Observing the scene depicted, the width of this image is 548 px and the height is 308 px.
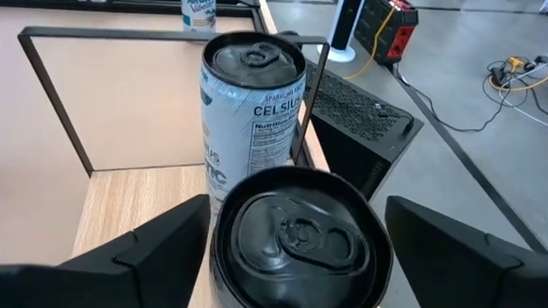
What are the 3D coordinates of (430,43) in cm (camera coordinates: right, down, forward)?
(139.2, -98.5, 267.1)

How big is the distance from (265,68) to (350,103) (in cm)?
85.3

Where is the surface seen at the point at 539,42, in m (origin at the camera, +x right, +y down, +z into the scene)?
(2.653, -1.115, 3.005)

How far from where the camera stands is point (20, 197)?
299 millimetres

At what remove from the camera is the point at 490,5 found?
11.728 ft

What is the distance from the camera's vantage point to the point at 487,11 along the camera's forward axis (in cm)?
344.0

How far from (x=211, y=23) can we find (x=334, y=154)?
0.563m

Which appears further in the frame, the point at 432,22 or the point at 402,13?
the point at 432,22

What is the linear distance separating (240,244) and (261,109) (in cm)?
7.1

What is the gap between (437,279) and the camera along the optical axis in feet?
0.255

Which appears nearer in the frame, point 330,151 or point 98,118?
point 98,118

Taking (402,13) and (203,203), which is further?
(402,13)

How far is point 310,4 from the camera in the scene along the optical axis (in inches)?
118.79

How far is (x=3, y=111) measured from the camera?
373 millimetres

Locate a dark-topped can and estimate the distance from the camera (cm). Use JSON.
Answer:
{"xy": [295, 239], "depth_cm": 9.7}

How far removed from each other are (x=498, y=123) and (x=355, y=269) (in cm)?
239.2

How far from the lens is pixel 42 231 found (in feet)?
0.917

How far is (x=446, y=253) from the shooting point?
0.075 metres
